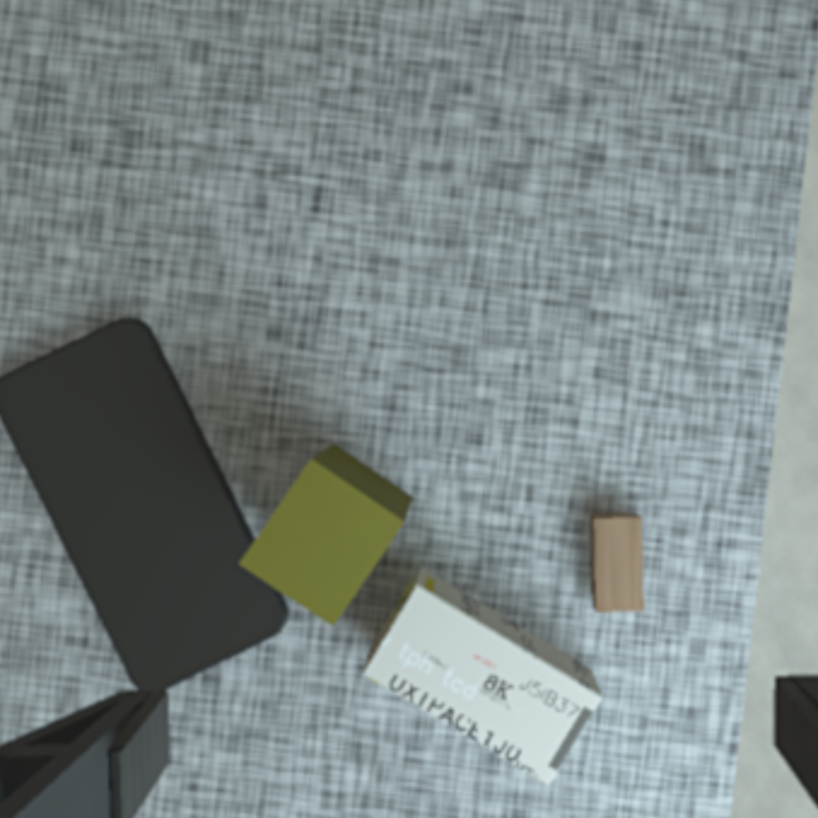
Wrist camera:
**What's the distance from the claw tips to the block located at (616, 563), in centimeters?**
34.2

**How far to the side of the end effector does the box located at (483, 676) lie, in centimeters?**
right 0.6

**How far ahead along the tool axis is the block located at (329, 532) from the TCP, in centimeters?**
27.5

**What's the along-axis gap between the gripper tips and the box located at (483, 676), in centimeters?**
30.3

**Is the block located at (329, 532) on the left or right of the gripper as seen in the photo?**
left

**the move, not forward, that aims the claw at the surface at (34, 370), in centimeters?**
left 19.3, up 1.6

